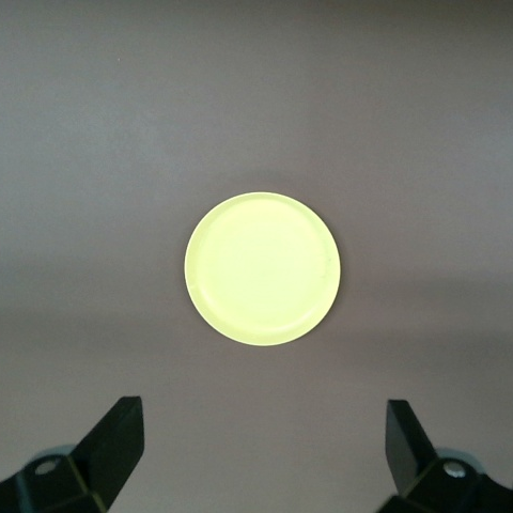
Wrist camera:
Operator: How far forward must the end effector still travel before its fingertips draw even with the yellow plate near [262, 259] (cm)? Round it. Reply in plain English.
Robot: The fingertips would draw even with the yellow plate near [262, 259] after a forward move of 35 centimetres.
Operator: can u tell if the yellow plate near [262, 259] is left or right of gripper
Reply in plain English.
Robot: The yellow plate near [262, 259] is positioned to the gripper's left.
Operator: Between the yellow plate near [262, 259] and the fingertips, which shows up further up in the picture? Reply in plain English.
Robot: The yellow plate near [262, 259] is further up in the picture.
